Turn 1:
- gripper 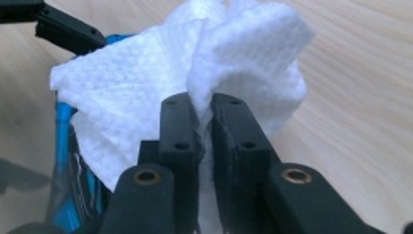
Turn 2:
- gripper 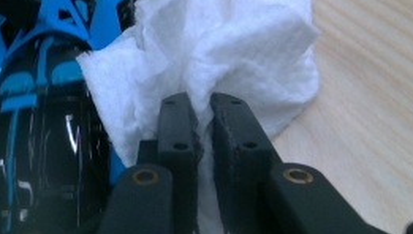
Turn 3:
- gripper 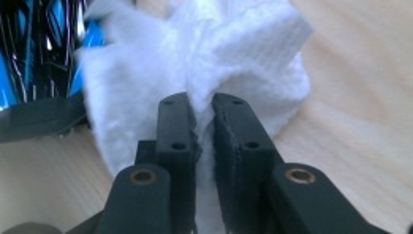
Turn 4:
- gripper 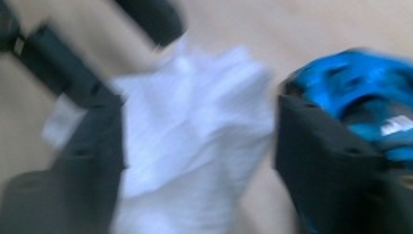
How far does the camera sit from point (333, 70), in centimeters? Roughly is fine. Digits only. 16
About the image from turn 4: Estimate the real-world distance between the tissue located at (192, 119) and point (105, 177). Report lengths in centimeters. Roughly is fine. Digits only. 6
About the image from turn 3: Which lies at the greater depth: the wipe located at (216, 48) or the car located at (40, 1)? car
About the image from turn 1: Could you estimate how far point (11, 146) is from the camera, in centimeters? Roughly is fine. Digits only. 21
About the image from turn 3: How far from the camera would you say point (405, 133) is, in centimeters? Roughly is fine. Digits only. 12
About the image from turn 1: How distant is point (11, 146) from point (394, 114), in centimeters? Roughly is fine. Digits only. 22
